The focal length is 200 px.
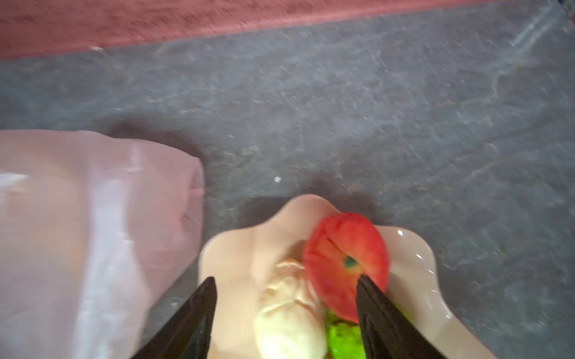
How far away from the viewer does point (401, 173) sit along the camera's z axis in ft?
0.837

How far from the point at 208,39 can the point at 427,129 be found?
1.303 feet

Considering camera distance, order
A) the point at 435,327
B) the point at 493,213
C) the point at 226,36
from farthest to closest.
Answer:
the point at 226,36 > the point at 493,213 > the point at 435,327

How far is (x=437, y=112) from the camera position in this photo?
0.277m

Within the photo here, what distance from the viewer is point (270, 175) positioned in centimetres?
27.4

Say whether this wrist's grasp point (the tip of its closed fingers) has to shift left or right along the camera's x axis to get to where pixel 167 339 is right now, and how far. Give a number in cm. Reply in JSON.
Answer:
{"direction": "left", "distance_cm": 3.3}

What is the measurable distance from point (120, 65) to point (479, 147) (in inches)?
23.51

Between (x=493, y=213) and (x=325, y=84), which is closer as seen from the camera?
(x=493, y=213)

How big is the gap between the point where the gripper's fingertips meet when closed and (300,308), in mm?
84

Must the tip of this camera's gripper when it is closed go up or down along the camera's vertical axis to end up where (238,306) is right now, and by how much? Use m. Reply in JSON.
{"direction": "down", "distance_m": 0.072}

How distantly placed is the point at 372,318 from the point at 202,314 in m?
0.064

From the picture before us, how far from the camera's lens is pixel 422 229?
230 millimetres

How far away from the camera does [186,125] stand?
1.049ft

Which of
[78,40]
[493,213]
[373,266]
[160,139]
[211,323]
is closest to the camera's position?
[211,323]

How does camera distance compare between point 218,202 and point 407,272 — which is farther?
point 218,202

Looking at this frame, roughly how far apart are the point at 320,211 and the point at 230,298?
11.8cm

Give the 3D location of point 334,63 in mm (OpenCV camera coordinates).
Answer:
(82, -169, 328)

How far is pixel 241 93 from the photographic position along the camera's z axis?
0.329 m

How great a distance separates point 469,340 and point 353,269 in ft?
0.340

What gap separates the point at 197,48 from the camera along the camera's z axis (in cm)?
37.8

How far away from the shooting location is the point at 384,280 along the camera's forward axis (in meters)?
0.137

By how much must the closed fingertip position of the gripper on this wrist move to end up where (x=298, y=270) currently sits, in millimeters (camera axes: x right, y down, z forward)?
(14, 28, 81)

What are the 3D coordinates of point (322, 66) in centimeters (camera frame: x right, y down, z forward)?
(6.3, -16.5, 32.9)

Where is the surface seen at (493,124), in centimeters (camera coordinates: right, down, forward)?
(27.4, -6.0, 26.3)

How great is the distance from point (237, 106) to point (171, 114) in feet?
0.364

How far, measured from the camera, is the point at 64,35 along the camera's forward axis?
0.417m
